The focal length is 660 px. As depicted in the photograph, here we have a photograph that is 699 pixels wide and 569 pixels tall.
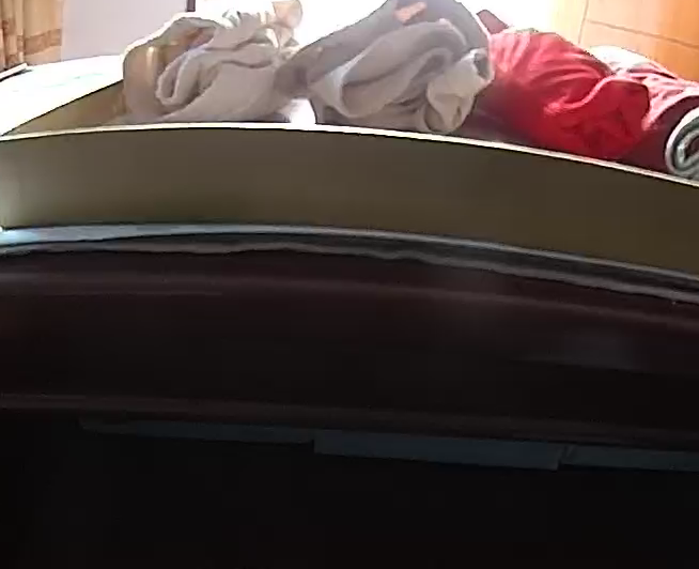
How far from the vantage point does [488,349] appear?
172 millimetres

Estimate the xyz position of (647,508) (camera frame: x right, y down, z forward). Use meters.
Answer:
(0.156, 0.115, 0.304)

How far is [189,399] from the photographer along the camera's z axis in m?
0.188

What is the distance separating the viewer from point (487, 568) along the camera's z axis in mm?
267

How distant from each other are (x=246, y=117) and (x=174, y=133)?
11.1 cm

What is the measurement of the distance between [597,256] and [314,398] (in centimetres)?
9.0

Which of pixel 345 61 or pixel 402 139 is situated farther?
pixel 345 61

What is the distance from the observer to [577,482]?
12.68 inches

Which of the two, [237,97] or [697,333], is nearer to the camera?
[697,333]

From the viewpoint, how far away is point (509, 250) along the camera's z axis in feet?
0.577

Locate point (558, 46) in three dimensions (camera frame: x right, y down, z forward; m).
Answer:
(0.096, -0.126, 0.308)

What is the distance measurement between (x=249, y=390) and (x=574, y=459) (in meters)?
0.216

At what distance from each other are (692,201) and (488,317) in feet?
0.225

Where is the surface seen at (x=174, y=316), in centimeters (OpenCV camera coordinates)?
(-4.8, 0.6, 17.5)

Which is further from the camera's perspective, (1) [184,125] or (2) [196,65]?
(2) [196,65]

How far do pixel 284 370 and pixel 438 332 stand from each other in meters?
0.044

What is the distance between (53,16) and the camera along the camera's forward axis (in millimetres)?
1044

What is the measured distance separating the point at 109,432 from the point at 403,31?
245mm

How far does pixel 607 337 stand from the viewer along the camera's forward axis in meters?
0.168

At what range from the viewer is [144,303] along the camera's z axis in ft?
0.568

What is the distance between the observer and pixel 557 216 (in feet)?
0.577
